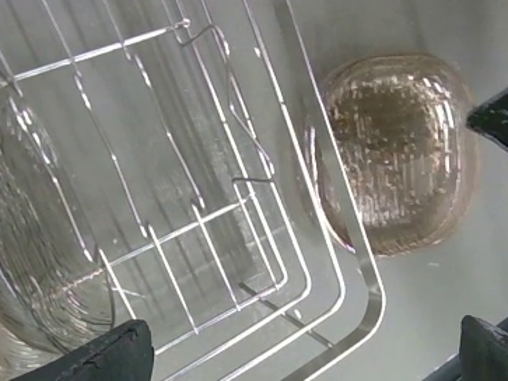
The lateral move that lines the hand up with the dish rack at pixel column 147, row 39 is 9.5cm left.
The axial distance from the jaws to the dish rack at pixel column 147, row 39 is 23.2cm.
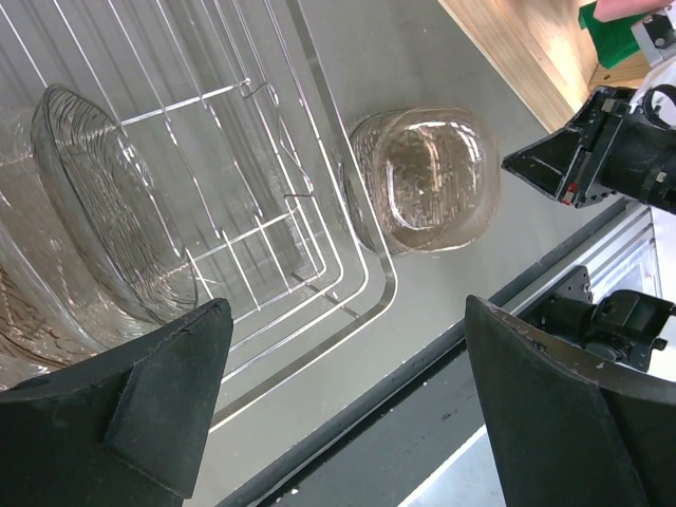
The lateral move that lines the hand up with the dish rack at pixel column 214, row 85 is 10.8cm left.
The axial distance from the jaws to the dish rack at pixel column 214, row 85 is 23.9cm.
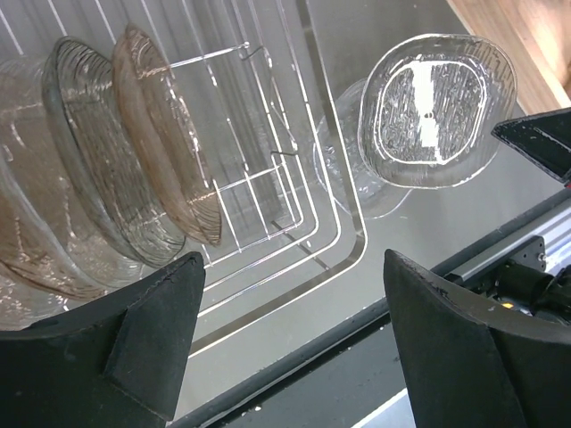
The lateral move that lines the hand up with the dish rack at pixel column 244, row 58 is 4.5cm left.
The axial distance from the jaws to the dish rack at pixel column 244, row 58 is 23.5cm.
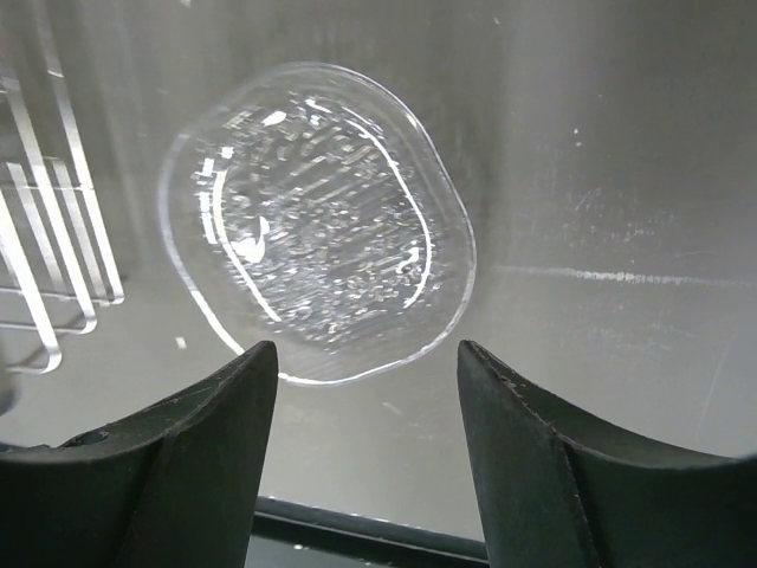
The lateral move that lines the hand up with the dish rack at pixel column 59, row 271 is 19.5cm left.
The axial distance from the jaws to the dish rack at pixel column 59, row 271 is 11.2cm.
